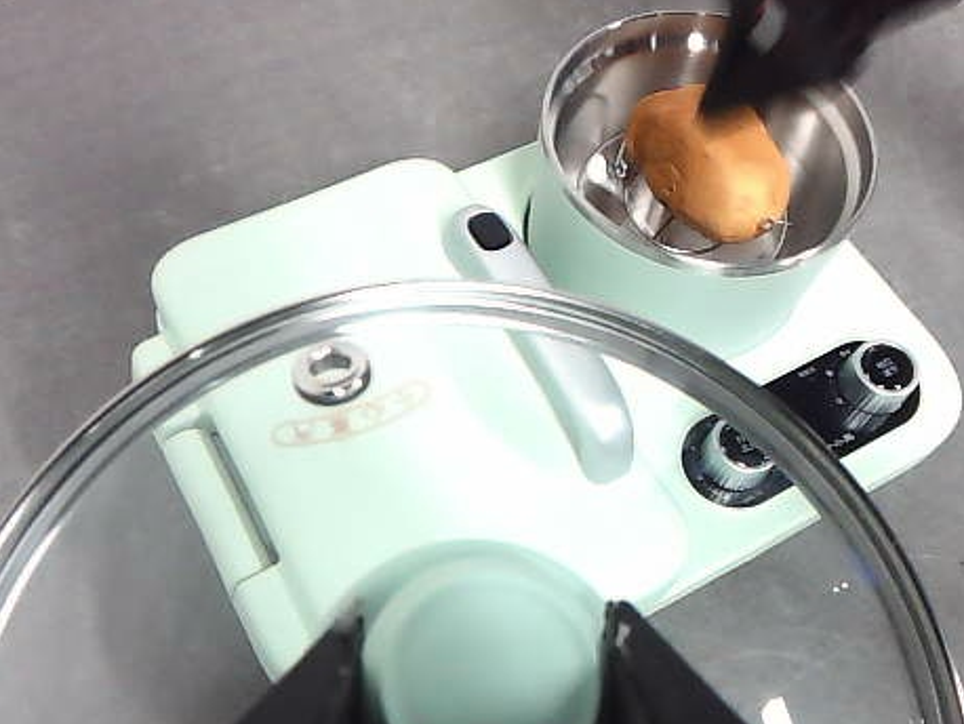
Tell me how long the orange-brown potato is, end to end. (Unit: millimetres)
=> It measures roughly 87 mm.
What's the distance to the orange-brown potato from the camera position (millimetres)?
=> The camera is 443 mm from the orange-brown potato.
